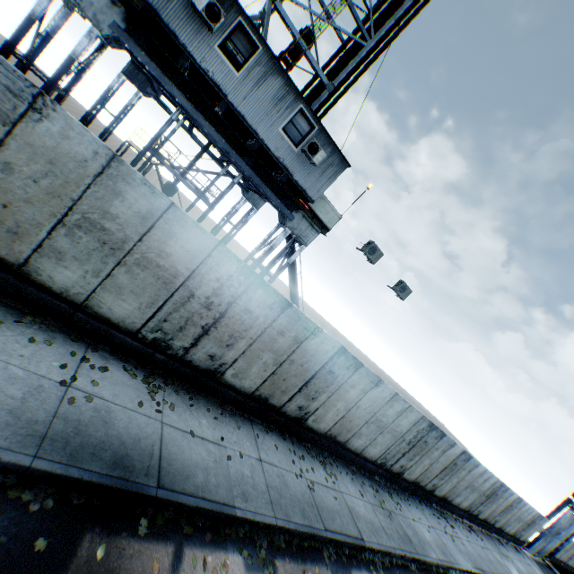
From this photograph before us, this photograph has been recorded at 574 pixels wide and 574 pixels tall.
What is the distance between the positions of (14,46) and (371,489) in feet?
59.3

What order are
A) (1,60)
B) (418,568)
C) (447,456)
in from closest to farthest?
1. (1,60)
2. (418,568)
3. (447,456)

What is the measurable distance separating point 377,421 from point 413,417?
1852 millimetres

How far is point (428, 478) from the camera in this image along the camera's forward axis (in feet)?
47.1

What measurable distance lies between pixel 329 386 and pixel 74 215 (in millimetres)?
8071

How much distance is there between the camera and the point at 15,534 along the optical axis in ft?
10.9

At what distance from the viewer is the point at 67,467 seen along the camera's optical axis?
4.04m

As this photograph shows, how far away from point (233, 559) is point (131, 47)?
12590 mm

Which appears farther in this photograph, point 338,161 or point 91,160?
point 338,161

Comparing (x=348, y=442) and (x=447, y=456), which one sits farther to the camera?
(x=447, y=456)

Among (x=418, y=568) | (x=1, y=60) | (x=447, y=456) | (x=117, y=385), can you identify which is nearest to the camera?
(x=1, y=60)

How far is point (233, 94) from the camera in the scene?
27.3 ft

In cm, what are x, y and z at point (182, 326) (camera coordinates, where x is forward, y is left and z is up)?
(687, 250, -93)

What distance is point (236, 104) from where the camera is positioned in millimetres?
8430

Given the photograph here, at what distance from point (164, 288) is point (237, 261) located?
171cm

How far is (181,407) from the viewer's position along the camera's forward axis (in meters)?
6.73

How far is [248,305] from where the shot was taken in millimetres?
7211

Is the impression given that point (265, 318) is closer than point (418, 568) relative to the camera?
Yes

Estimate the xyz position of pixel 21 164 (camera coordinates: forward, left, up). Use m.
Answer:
(4.79, 4.43, 2.04)

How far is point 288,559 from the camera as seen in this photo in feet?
19.4

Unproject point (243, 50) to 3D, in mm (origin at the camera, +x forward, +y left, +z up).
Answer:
(8047, 1220, 6626)

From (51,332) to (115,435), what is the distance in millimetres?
2439

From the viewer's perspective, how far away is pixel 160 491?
479 centimetres
